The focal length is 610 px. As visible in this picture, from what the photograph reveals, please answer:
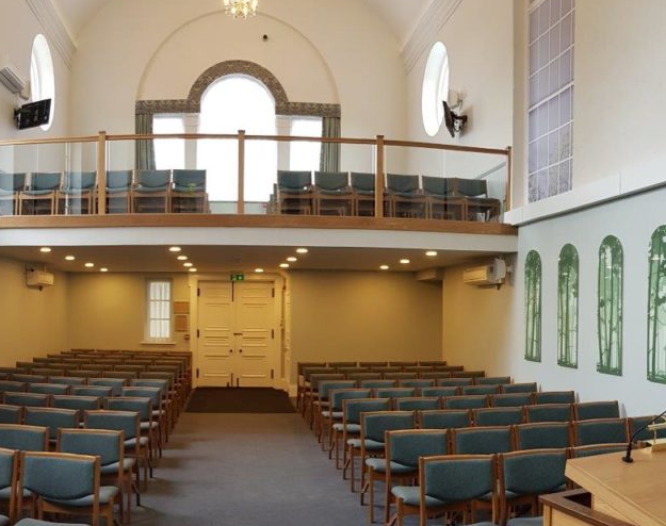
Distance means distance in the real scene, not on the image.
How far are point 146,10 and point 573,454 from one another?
43.6 feet

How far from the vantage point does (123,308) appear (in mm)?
12682

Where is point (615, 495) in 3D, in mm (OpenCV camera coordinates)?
(1056, 885, 2416)

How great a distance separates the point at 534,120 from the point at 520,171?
2.36 ft

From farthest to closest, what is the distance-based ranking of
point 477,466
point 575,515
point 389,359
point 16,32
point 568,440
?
point 389,359 > point 16,32 > point 568,440 > point 477,466 > point 575,515

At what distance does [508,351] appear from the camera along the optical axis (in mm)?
9007

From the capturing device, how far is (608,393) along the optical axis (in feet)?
21.8

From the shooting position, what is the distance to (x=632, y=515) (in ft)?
7.72

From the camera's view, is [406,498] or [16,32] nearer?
[406,498]

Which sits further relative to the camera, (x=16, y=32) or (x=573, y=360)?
(x=16, y=32)

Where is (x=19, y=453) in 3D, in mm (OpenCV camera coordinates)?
(-1904, 1156, 3479)

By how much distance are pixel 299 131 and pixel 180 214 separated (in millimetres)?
7077

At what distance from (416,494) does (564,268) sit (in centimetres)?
447

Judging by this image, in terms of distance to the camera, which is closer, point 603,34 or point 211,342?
point 603,34

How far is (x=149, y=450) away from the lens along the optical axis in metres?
5.79

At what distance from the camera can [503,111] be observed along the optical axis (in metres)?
9.41

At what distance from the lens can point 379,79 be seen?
48.0 feet

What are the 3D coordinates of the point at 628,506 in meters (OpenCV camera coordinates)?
(1.08, 0.90, 2.36)

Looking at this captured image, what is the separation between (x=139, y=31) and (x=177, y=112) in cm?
204

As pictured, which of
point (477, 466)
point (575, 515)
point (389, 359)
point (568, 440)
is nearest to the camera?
point (575, 515)

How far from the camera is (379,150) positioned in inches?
329

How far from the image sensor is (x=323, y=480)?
19.5ft

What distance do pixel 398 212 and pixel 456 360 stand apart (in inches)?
158
